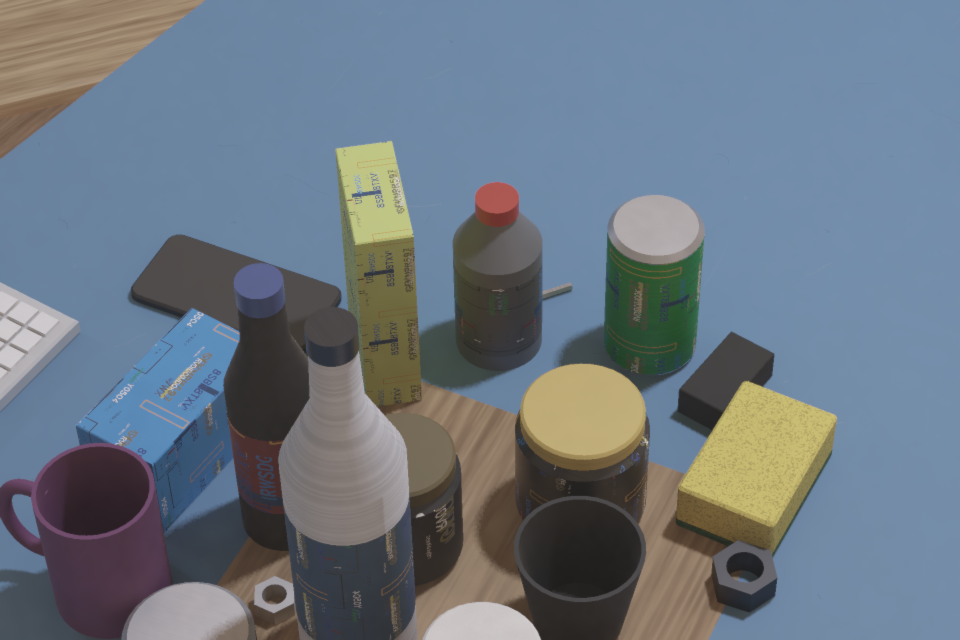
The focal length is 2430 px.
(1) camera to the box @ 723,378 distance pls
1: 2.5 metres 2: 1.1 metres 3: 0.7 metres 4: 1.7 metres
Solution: 4
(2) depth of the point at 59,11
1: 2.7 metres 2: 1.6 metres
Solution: 1
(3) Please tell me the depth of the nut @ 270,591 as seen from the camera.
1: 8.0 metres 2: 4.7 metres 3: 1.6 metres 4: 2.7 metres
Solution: 3
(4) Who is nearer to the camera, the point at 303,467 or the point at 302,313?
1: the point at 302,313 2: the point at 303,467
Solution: 2
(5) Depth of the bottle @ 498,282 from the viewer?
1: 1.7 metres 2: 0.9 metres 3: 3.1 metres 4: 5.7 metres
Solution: 1
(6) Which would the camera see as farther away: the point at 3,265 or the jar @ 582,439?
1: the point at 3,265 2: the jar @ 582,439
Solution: 1
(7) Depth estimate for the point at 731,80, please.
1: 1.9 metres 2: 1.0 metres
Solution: 1
